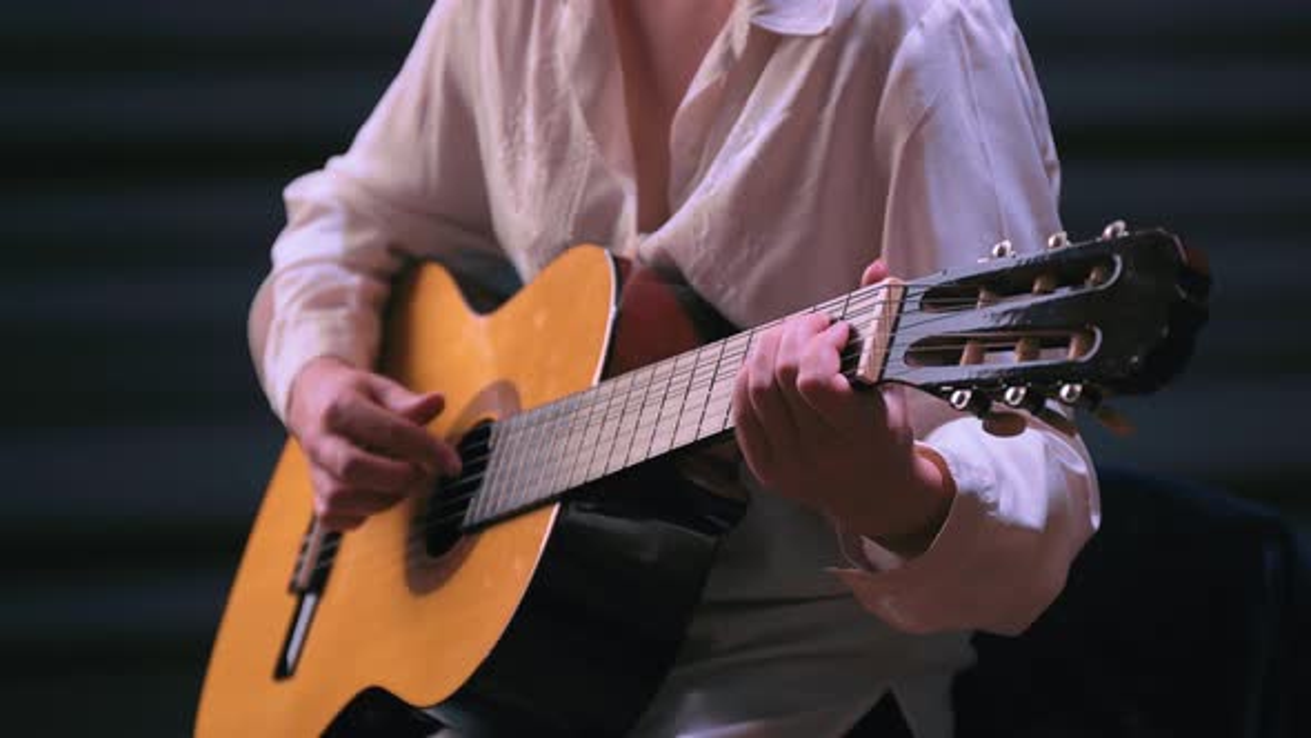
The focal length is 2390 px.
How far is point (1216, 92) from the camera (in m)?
2.38
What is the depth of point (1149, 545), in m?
1.69
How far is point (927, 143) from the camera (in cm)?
157.1
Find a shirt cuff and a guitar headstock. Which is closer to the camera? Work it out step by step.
Shirt cuff: at (929, 570), depth ≈ 148.0 cm
Guitar headstock: at (1054, 323), depth ≈ 130.1 cm
Compare the depths: 130.1 < 148.0
Closer: guitar headstock
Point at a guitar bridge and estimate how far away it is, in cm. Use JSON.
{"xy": [305, 594], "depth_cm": 192.9}
